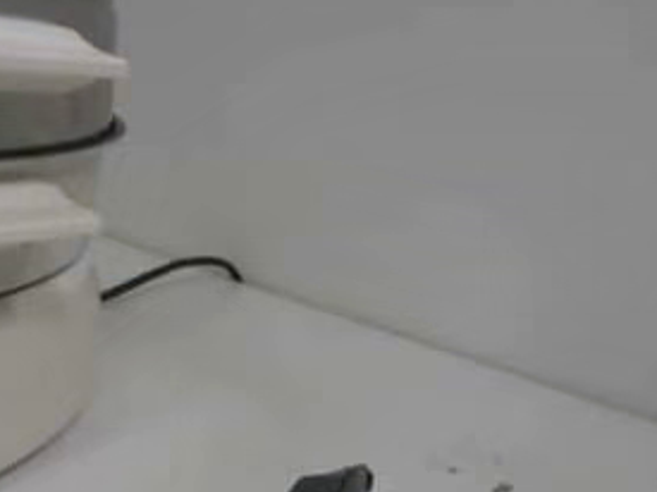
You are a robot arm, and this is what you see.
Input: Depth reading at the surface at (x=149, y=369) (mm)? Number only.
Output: 504
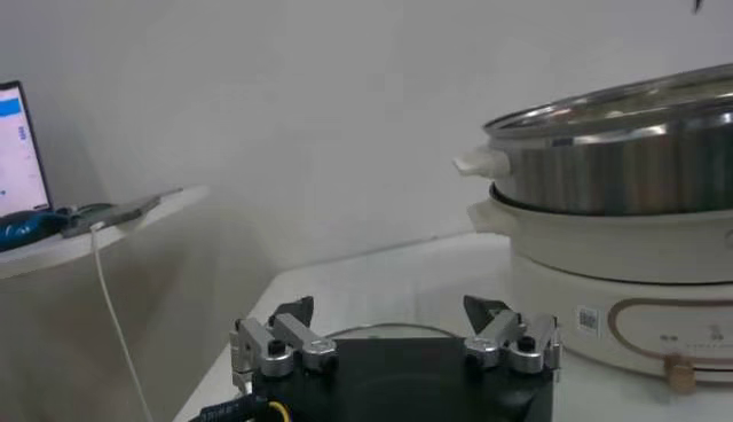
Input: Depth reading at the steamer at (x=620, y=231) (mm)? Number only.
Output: 274
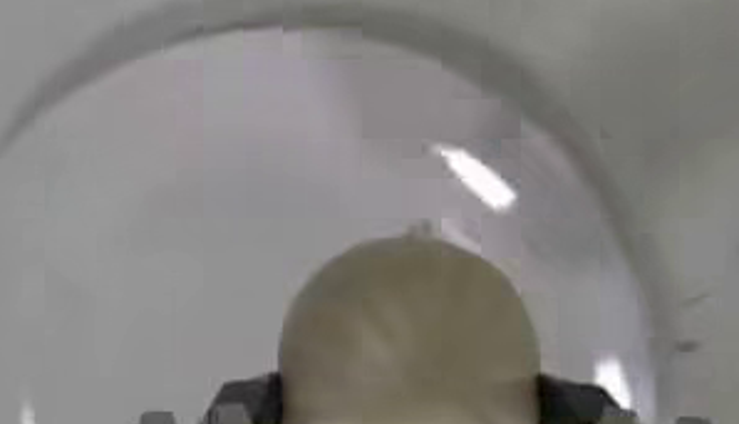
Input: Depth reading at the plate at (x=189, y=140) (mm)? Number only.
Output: 343
